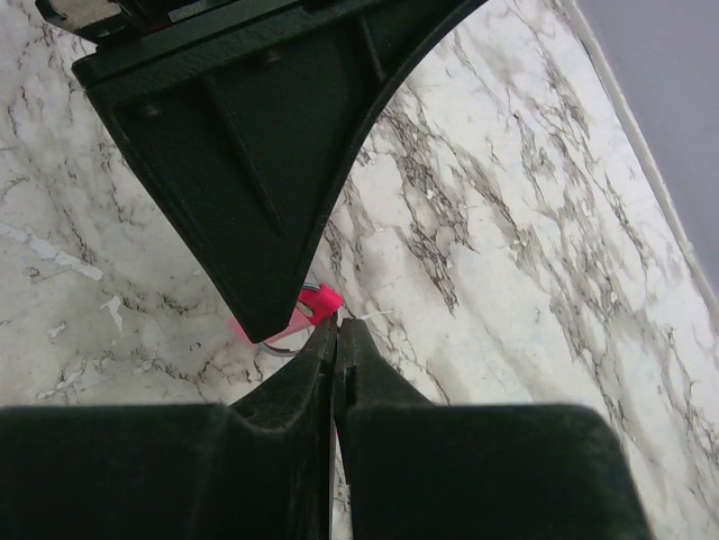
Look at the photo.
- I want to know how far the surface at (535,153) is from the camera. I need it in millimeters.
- approx. 406 mm
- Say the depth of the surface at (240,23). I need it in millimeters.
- approx. 90 mm
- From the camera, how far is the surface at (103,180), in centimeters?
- approx. 23.5 cm
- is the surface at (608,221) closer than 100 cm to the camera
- yes
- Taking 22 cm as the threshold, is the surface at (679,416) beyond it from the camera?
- yes
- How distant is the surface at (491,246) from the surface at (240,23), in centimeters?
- approx. 28.8 cm
